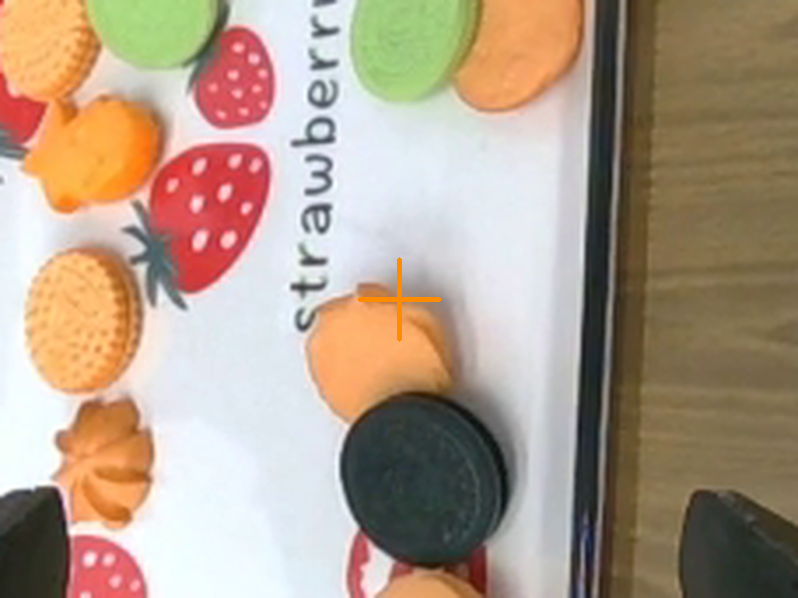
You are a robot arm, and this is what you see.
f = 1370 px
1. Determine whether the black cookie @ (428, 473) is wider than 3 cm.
yes
